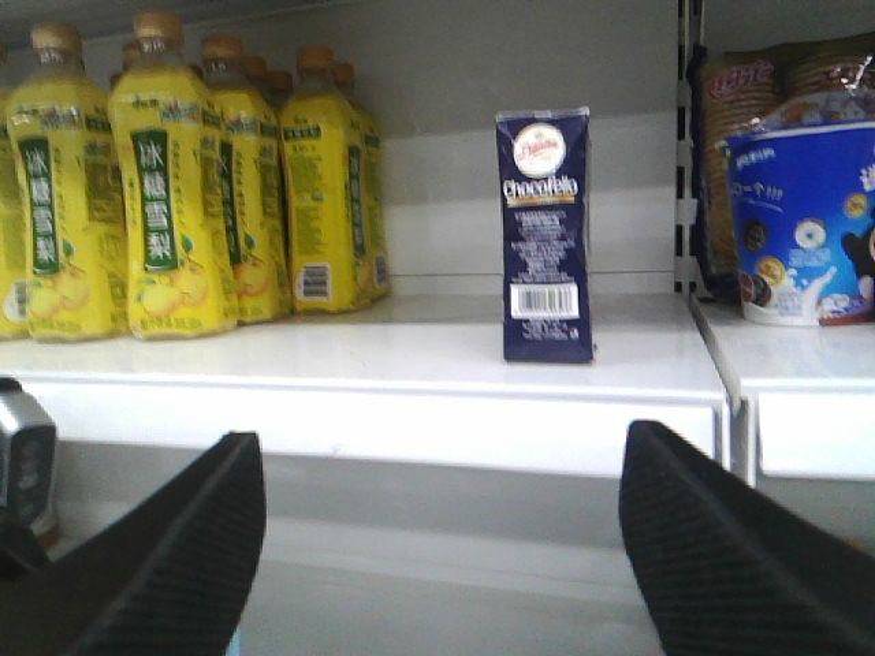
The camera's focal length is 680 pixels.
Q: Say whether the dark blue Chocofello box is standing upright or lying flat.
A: Standing upright.
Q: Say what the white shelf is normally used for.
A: It is used for holding and displaying goods.
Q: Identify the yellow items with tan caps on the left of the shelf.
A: They are bottles of a rock sugar and snow pear drink.
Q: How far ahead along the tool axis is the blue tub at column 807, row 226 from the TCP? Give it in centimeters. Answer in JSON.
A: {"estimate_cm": 24.5}
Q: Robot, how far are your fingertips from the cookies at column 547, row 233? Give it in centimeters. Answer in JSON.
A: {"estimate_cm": 20.4}
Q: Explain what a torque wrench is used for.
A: It is used to tighten bolts or nuts to a specific torque.
